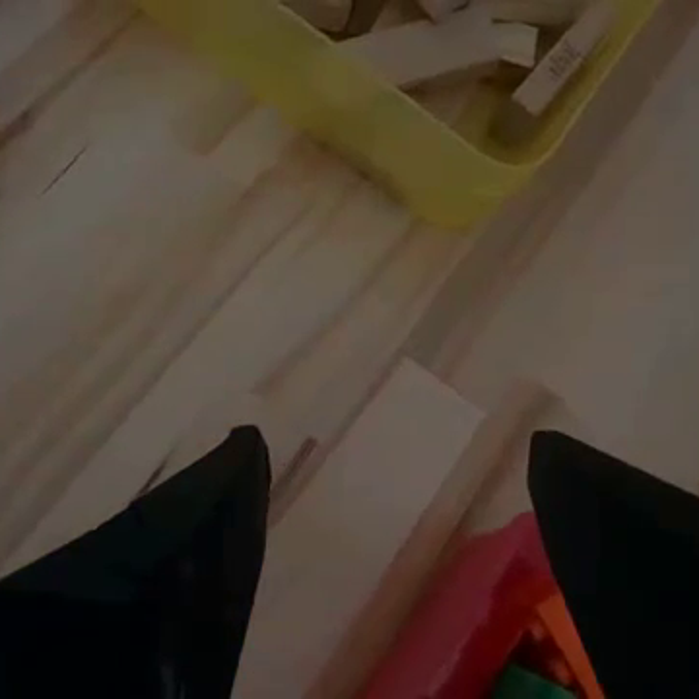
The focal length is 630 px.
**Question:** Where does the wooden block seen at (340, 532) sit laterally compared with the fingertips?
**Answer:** left: 1.5 centimeters

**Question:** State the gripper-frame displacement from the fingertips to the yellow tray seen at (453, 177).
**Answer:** right: 2.8 centimeters, up: 3.8 centimeters, forward: 14.9 centimeters

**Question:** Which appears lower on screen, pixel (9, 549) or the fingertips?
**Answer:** pixel (9, 549)

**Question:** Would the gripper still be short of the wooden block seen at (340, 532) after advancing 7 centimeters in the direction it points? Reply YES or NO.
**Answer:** YES

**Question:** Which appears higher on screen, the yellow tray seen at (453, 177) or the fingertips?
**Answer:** the yellow tray seen at (453, 177)

